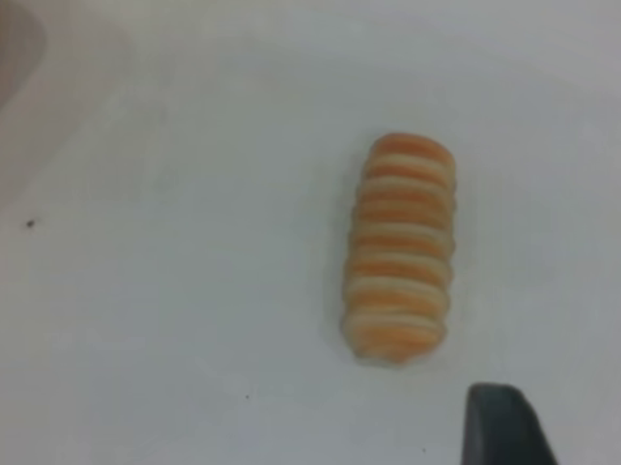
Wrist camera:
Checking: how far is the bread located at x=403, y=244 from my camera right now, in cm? about 46.3 centimetres
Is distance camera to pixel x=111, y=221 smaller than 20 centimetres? no
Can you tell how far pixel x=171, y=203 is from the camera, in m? about 0.510 metres
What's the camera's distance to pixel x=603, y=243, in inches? about 20.2 inches
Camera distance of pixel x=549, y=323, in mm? about 489 millimetres
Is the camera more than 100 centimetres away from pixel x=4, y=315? no
